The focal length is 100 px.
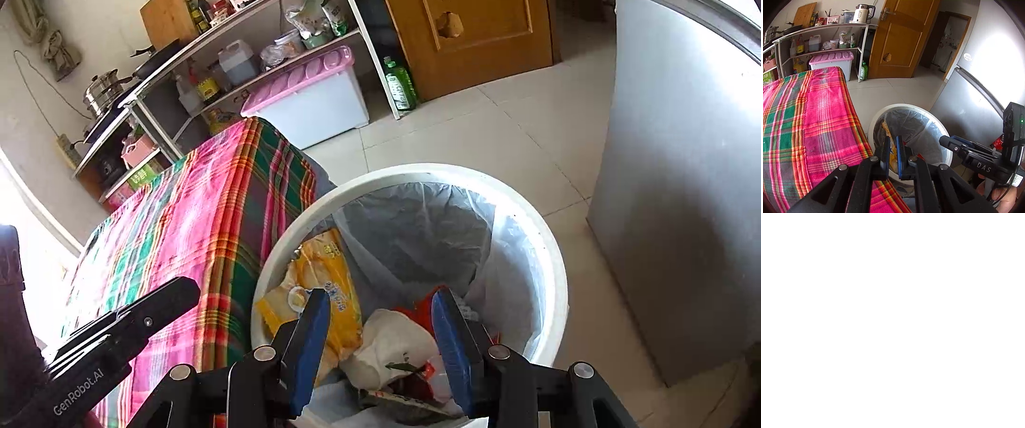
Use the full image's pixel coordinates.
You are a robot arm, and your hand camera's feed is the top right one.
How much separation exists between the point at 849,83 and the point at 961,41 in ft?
8.227

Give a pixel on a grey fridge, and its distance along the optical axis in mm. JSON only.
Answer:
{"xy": [967, 106], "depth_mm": 457}

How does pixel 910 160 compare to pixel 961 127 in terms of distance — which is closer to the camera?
pixel 910 160

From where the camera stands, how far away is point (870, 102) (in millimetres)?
1001

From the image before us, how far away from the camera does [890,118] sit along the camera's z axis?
320mm

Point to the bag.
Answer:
(892,150)

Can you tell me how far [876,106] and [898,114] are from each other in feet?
2.262

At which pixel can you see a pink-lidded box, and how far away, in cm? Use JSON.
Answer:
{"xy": [831, 57], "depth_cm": 86.0}

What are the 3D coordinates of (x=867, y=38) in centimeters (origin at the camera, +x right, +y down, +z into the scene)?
(-30.3, -88.6, 93.6)

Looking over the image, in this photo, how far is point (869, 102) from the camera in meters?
1.006

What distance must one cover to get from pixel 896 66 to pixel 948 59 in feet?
9.122

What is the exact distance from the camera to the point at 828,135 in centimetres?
14.4

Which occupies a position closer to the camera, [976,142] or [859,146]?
[859,146]

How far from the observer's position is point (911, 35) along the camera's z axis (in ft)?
3.410

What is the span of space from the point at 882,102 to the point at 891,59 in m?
0.651

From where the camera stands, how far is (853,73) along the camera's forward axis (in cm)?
127.1

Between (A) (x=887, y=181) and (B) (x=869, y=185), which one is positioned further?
(A) (x=887, y=181)

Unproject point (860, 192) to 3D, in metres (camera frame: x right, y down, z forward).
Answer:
(-0.018, 0.045, 0.042)

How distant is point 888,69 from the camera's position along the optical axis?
4.342ft

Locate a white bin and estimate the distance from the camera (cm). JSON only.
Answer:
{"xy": [910, 107], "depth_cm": 32.5}

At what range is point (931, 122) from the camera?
325 millimetres
